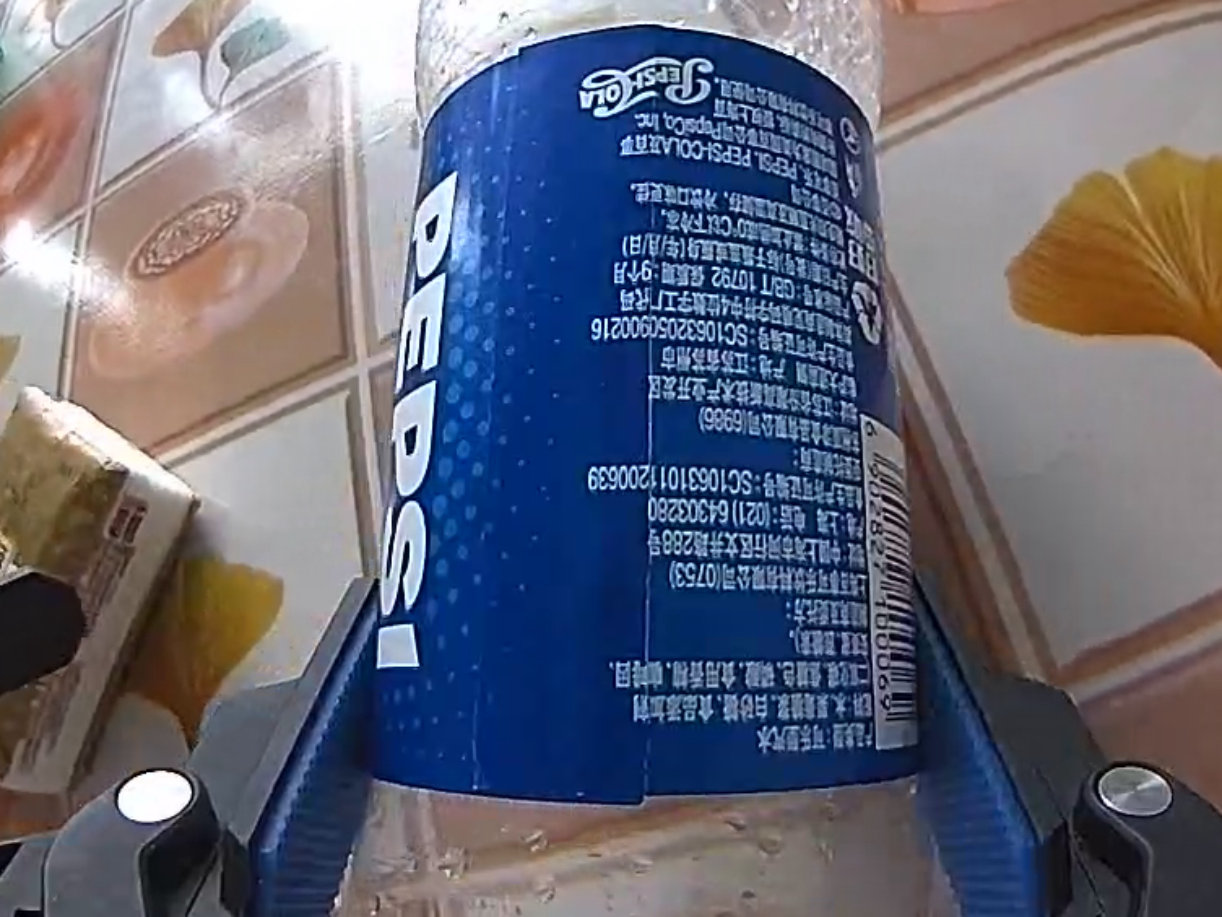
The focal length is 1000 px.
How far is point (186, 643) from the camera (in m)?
0.182
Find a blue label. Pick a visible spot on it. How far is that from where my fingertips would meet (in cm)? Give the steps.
Where the fingertips would meet: pixel (664, 636), depth ≈ 12.9 cm
Blue label: pixel (641, 573), depth ≈ 8.2 cm
Forward = object depth - fingertip depth = 8.2 - 12.9 = -4.7 cm
Right of the fingertips ≈ -0.2 cm
Down from the fingertips ≈ -1.9 cm
Distance = √(forward² + right² + down²) = √((-4.7)² + (-0.2)² + (-1.9)²) = 5.1 cm
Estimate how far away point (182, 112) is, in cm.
26.3
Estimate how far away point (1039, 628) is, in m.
0.129
